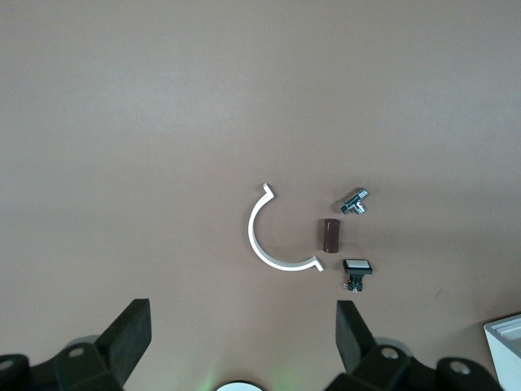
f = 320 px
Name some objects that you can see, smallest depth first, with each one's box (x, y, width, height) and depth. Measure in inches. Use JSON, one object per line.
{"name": "dark brown cylinder", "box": [323, 218, 18, 35], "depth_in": 23.4}
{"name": "black electronic component", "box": [343, 259, 30, 34], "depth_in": 23.5}
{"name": "white curved plastic part", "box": [248, 183, 75, 88], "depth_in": 24.0}

